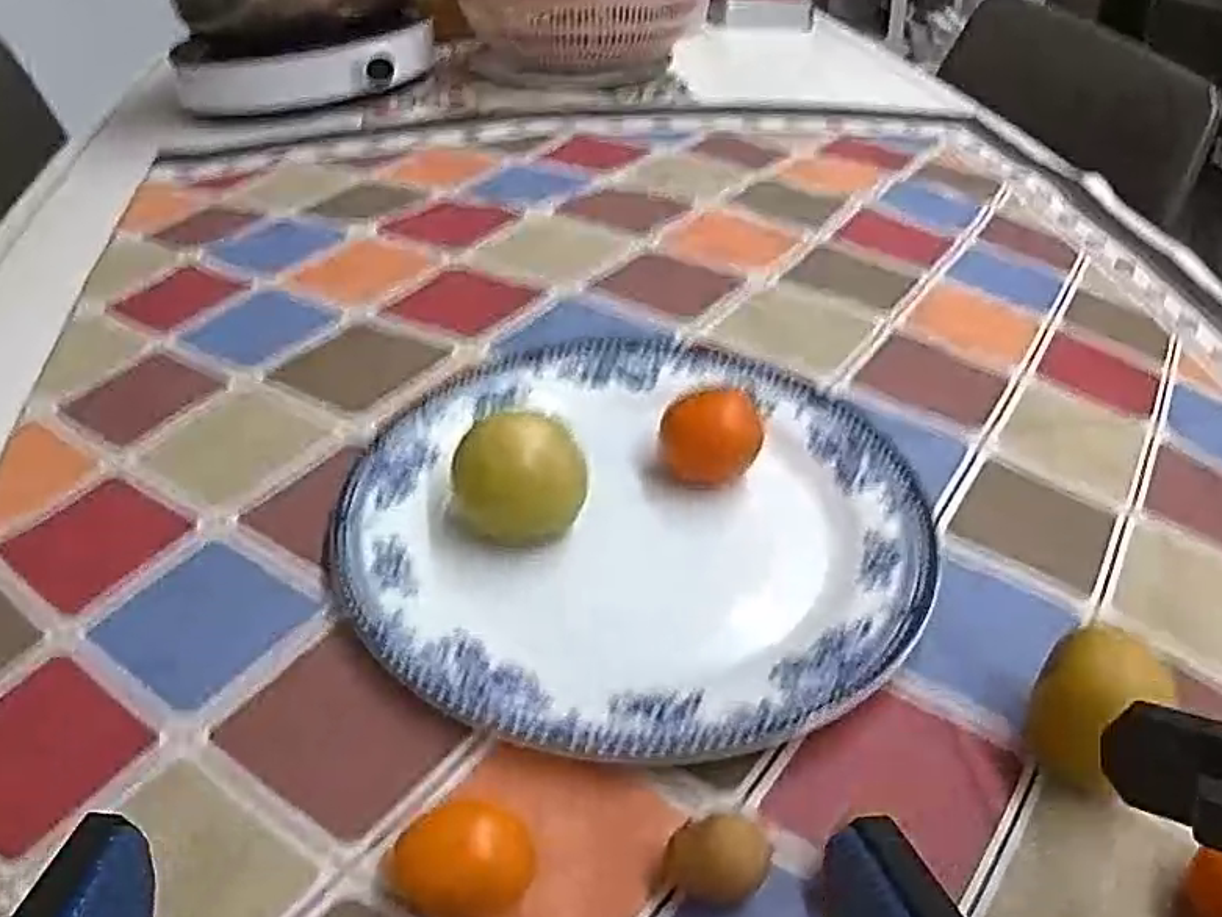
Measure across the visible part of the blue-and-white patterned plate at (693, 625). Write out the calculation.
Real span ≈ 21.7 cm
Opposite edges: (330, 550), (938, 550)
Span in pixels = 938 - 330 = 608 px
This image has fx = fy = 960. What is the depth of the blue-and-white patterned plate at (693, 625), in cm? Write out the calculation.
Depth = focal length * real span / span in pixels = 960 * 21.7 / 608 = 34.3 cm
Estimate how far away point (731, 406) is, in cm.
35.2
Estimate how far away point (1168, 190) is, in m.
0.61
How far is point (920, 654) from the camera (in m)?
0.30
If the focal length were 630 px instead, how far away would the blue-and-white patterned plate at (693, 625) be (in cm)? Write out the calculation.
Depth = focal length * real span / span in pixels = 630 * 21.7 / 608 = 22.5 cm
